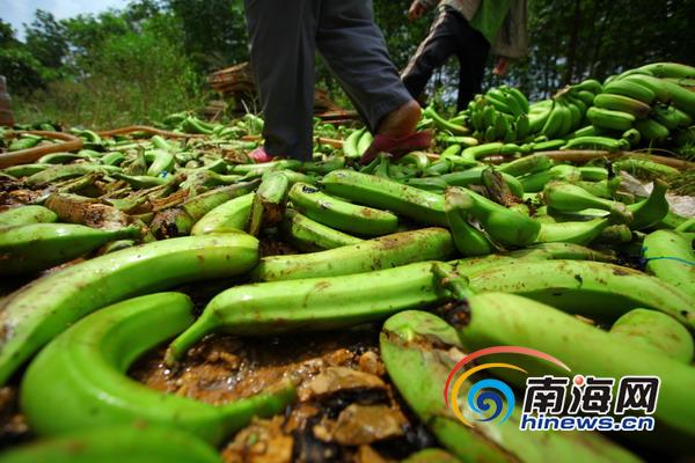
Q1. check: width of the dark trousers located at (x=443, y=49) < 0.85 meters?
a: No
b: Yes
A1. b

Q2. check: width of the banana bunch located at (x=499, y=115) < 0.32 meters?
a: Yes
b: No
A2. a

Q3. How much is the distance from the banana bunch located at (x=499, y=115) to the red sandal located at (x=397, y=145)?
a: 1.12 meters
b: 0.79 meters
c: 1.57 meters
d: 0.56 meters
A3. d

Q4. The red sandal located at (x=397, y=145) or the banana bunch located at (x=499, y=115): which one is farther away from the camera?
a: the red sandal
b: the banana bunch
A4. b

